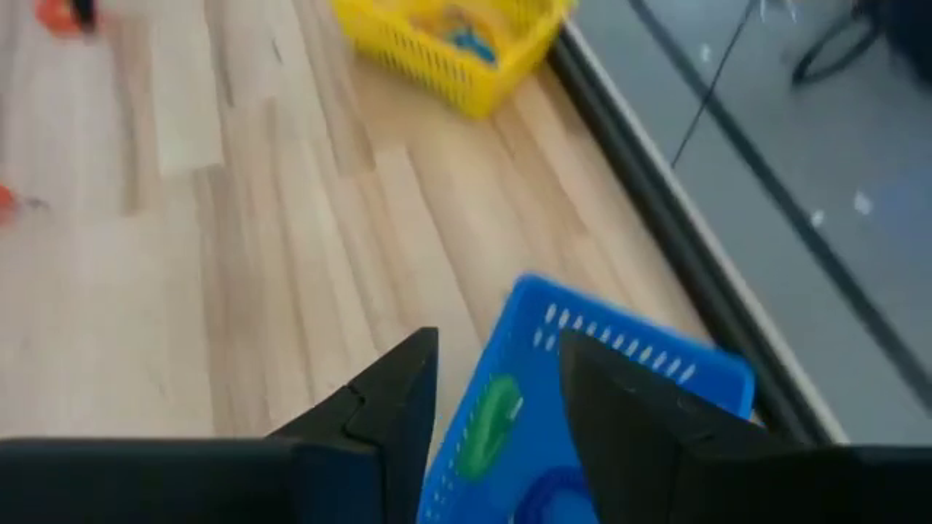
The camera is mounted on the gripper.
In the eye-in-hand camera, how far vertically is the yellow basket at column 474, row 82 from the gripper's approach line?
Answer:
59 millimeters up.
Camera-to-blue basket at column 545, row 307 range?
Answer:
231 millimeters.
I need to center on the blue basket at column 545, row 307. Shift left or right?
Answer:
Right.
how far forward along the approach axis is the yellow basket at column 474, row 82 relative to the finger tips
Answer:
234 millimeters.
